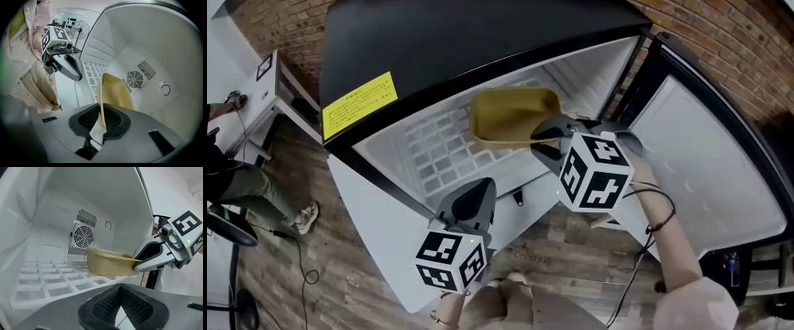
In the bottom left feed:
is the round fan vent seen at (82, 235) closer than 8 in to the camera No.
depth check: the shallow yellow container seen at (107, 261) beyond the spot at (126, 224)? No.
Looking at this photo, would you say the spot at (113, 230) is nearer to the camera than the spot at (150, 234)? No.
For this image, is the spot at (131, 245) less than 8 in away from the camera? No.
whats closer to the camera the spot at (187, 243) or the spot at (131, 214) I'd say the spot at (187, 243).
